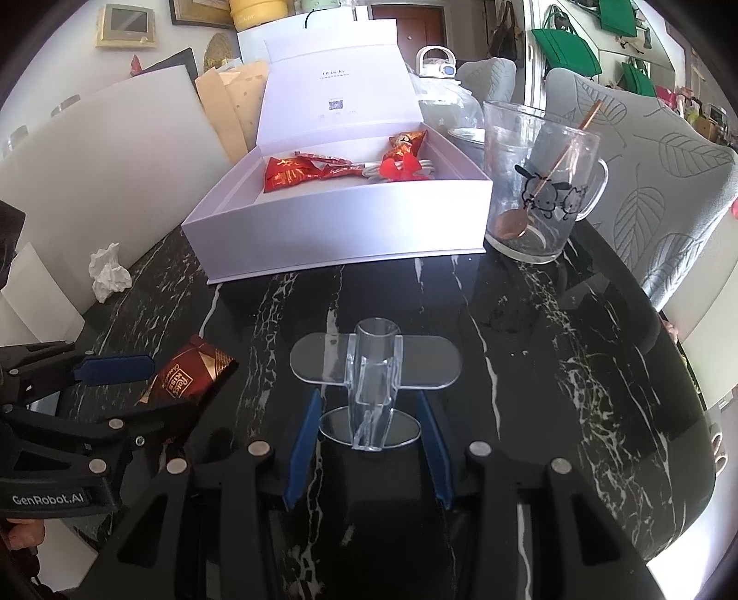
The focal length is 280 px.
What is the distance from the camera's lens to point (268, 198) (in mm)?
298

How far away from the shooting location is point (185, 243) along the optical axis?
0.27 meters

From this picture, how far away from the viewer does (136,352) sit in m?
0.17

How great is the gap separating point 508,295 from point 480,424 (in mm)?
91

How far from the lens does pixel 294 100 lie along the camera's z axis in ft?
1.02

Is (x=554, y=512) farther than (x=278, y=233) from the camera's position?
No

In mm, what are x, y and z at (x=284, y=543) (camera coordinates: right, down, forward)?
(-36, 98, 91)

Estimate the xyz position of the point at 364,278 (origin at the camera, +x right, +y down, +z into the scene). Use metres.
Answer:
(-0.002, -0.028, 0.193)

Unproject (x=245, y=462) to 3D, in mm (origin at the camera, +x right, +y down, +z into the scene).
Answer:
(-35, 41, 69)

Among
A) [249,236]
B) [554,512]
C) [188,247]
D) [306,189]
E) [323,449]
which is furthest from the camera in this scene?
[306,189]

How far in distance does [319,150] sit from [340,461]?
35.8 centimetres

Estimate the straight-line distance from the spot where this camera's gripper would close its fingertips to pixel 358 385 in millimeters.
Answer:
17

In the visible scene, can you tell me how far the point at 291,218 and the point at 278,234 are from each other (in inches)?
0.61

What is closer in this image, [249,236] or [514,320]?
[514,320]

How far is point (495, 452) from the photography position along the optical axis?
7.3cm

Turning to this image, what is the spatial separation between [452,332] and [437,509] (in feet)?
0.31

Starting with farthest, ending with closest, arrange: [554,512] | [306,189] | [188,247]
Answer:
[306,189] > [188,247] > [554,512]

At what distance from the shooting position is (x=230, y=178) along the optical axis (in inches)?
9.45

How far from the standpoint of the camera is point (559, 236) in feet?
0.52

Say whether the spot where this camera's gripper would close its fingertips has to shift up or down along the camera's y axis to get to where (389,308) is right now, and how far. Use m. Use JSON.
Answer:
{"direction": "up", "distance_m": 0.043}

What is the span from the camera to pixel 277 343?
0.16 m

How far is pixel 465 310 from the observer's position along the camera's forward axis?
16.6 centimetres

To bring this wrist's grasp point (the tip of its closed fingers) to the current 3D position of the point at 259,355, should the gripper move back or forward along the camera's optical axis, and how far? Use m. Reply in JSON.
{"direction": "forward", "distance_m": 0.030}

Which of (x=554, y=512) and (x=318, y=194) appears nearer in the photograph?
(x=554, y=512)

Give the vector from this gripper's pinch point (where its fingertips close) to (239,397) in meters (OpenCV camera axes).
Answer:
(-0.072, 0.007, 0.013)

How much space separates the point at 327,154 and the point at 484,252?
25.6 cm

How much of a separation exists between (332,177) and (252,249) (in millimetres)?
174
